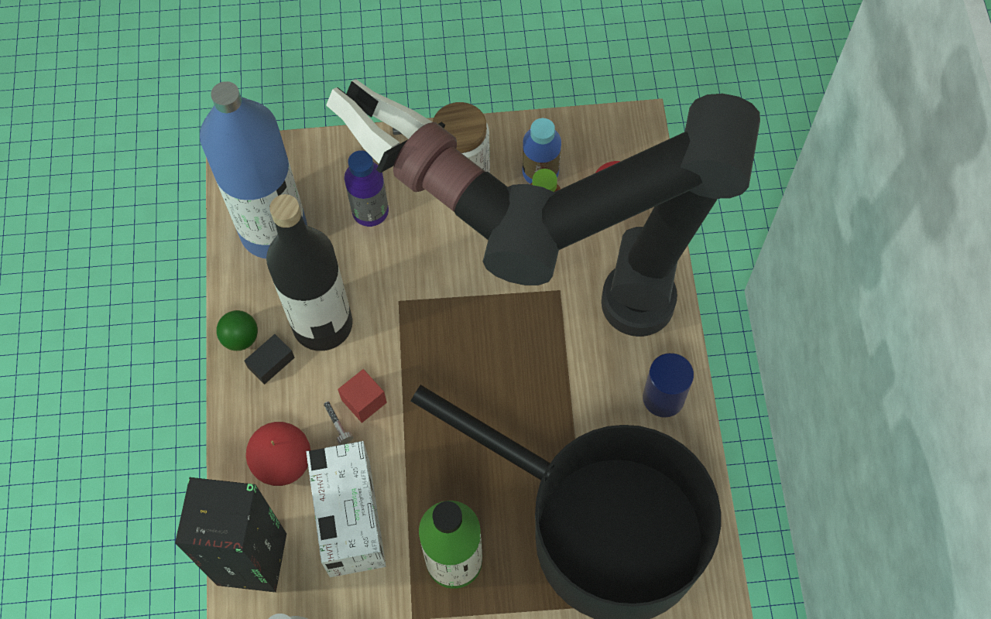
Of point (433, 538) and the bottle at (365, 189), the one nearer the lens is point (433, 538).
The direct distance between point (268, 472) and the ball at (237, 330) works out to 0.2 m.
distance from the box at (231, 534) to the bottle at (365, 189) is roughly 0.5 m
Between point (747, 555) and the box at (231, 534), the one lying at greater depth is point (747, 555).
